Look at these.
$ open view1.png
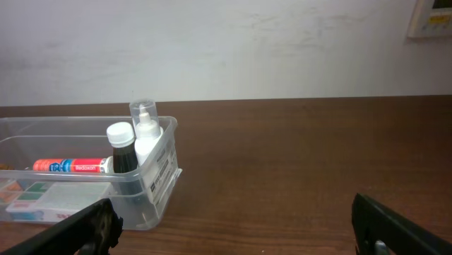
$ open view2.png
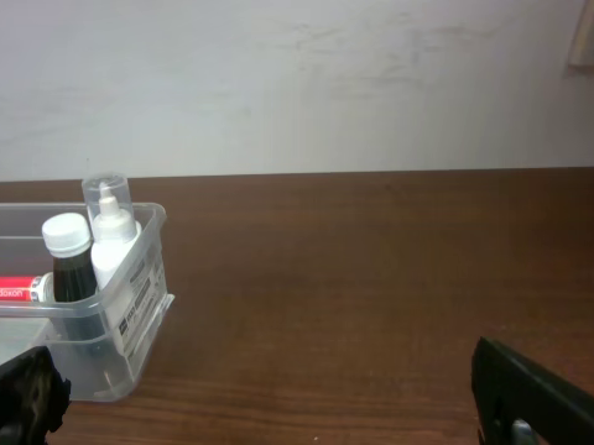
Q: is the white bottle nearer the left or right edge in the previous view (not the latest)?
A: left
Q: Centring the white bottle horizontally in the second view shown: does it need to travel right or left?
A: right
